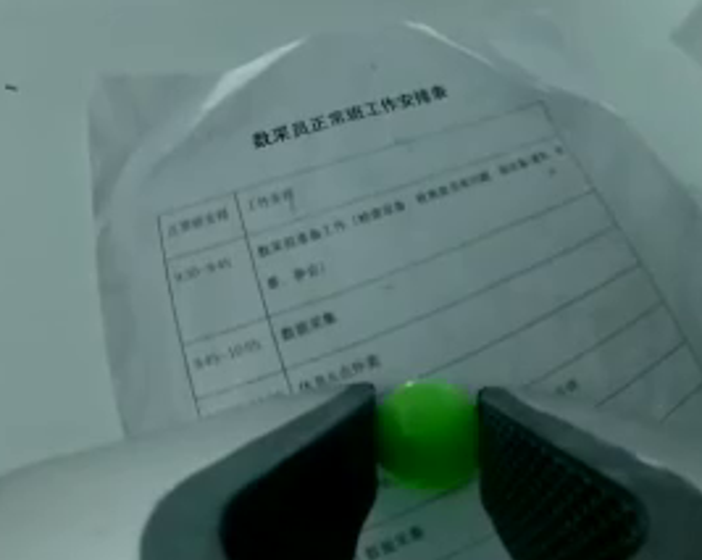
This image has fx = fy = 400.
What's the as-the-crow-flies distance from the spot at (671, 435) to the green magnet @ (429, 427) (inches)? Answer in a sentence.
The distance is about 2.8 in.
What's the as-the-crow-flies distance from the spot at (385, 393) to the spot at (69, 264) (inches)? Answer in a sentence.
The distance is about 4.4 in.
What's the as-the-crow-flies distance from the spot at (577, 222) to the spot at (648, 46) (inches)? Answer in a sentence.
The distance is about 5.5 in.
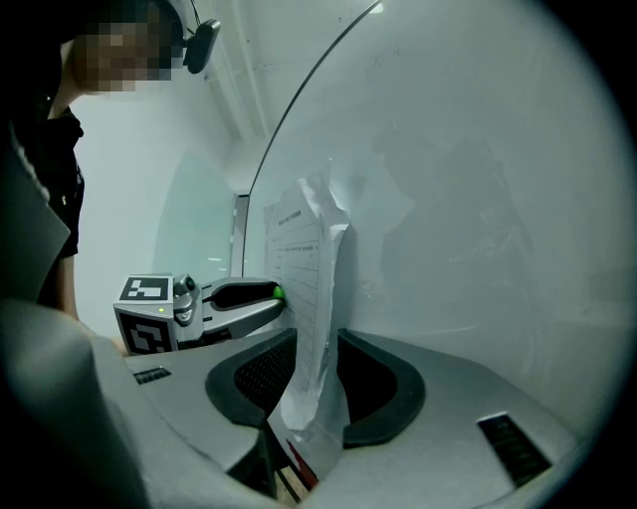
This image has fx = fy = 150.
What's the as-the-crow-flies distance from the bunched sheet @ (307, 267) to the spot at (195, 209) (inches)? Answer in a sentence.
The distance is about 60.6 in.
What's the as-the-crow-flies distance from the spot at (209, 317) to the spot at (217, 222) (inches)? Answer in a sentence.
The distance is about 65.2 in.
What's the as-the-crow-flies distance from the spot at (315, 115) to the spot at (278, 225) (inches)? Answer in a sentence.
The distance is about 6.8 in.
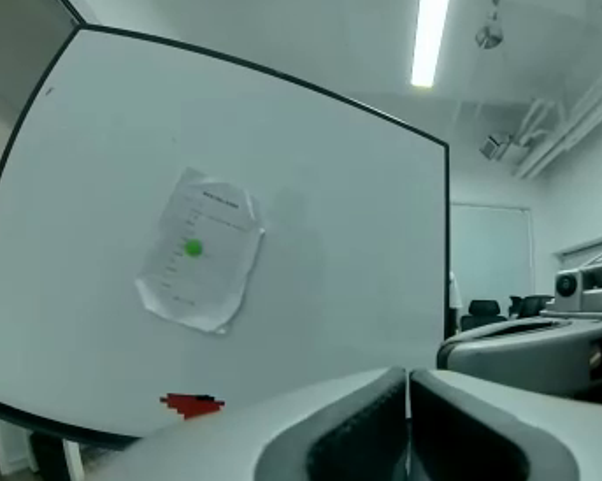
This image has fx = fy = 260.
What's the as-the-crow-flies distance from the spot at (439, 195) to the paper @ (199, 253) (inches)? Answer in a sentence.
The distance is about 25.6 in.
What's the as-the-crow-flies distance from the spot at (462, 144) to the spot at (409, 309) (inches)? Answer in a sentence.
The distance is about 123.0 in.
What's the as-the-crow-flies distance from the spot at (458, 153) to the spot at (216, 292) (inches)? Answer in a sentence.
The distance is about 130.0 in.
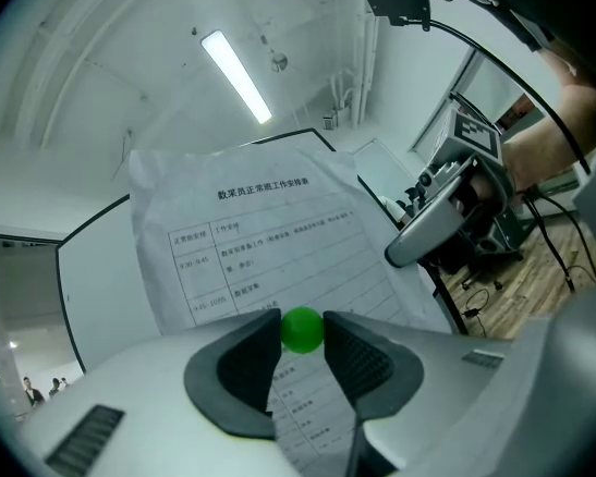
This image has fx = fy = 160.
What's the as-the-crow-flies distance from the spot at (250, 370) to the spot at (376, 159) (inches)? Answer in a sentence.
The distance is about 125.6 in.
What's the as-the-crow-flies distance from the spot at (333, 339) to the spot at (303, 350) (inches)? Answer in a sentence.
The distance is about 1.1 in.
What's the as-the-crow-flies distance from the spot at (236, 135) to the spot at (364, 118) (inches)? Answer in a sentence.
The distance is about 94.3 in.
